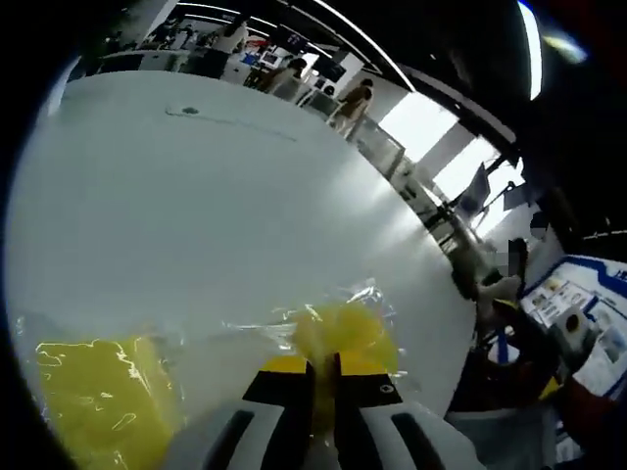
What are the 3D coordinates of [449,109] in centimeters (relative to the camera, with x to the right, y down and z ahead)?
(258.3, -298.0, 290.5)

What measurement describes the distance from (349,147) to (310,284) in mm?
710

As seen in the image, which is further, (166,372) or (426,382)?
(426,382)

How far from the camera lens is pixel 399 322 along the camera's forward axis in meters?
0.229

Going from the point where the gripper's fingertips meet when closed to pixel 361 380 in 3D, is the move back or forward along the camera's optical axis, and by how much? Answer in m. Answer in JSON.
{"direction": "back", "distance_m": 0.046}

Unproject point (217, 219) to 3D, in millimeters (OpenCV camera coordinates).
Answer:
(-94, -30, 165)

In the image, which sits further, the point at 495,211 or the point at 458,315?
the point at 495,211

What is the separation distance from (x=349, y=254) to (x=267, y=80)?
7.866 feet

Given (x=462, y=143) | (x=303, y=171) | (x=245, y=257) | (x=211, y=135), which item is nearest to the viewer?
(x=245, y=257)

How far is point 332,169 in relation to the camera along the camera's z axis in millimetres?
422

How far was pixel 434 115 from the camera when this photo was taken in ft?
10.410

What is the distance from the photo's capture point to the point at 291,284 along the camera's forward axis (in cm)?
17.3

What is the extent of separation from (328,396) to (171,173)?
0.234m

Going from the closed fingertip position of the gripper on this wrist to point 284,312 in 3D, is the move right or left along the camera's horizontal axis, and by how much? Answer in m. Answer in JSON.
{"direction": "left", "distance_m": 0.027}

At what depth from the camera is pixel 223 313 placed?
122mm

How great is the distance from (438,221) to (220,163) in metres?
0.822

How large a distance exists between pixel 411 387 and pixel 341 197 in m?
0.306

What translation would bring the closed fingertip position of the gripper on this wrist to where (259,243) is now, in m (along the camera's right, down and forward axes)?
(-0.055, -0.060, 0.055)

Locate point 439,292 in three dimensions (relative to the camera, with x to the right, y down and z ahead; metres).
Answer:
(0.236, 0.079, 0.373)

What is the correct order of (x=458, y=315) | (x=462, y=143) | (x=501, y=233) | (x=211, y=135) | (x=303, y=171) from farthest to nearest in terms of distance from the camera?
(x=462, y=143) → (x=501, y=233) → (x=458, y=315) → (x=303, y=171) → (x=211, y=135)

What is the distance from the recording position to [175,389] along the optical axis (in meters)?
0.073

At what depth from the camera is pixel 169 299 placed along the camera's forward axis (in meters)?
0.103

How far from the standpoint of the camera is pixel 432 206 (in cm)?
178.7

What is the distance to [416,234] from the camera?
515 mm

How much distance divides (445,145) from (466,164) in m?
0.579

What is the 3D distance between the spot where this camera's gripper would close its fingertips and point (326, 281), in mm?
81
